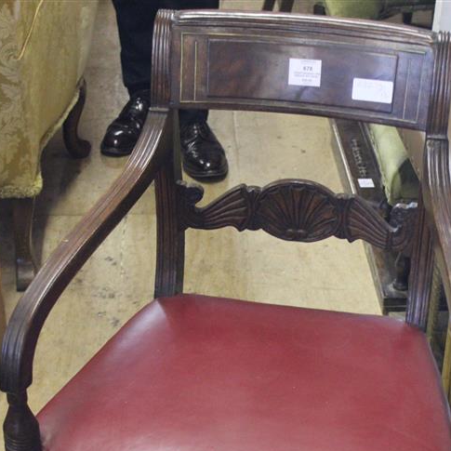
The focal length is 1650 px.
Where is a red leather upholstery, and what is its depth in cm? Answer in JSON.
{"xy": [252, 437], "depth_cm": 206.7}
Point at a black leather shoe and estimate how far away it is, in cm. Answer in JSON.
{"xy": [126, 126], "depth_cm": 356.9}
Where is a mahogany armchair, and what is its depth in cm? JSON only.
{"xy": [268, 368], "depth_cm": 218.0}
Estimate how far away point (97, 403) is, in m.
2.119
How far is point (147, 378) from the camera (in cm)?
215.6
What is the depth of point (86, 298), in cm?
308.2
